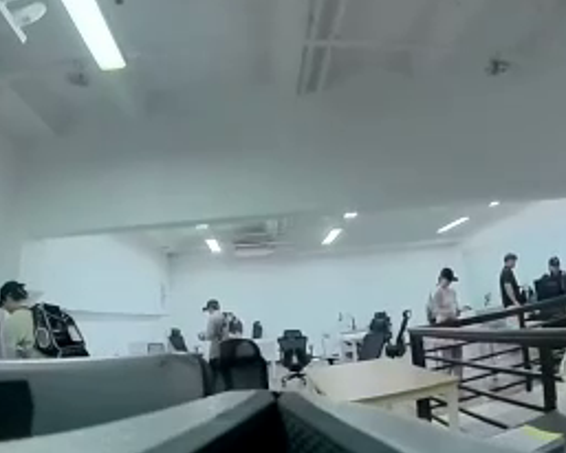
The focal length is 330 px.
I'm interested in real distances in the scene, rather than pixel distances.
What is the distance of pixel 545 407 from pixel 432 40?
306.0 centimetres

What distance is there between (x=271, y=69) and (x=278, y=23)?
602 mm

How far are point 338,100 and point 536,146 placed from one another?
2348 millimetres

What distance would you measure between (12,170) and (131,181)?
124.6 centimetres

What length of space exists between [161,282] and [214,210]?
3.407 meters

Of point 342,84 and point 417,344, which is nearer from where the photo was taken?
point 417,344

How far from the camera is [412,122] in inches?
122.11

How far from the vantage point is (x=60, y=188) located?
9.076 feet

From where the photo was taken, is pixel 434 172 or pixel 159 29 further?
pixel 434 172

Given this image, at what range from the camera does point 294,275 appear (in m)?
5.680

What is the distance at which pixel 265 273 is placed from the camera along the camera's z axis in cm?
568.5

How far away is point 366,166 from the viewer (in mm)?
2995

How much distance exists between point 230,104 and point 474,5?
7.868 feet

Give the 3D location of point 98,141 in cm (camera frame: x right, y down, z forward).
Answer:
(-175.8, -80.6, 287.7)

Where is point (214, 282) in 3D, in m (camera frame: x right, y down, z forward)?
(-1.180, 0.973, 5.645)

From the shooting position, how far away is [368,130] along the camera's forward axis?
3052 mm

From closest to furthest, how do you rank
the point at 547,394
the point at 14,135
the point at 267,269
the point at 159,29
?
the point at 547,394 → the point at 159,29 → the point at 14,135 → the point at 267,269

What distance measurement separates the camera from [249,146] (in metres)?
2.943

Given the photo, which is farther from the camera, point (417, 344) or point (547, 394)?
point (417, 344)

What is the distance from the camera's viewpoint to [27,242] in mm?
2634

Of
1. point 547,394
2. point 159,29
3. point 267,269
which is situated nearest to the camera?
point 547,394

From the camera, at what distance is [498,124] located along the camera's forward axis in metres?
3.181

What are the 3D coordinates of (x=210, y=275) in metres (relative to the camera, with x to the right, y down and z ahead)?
(-1.259, 0.861, 5.659)
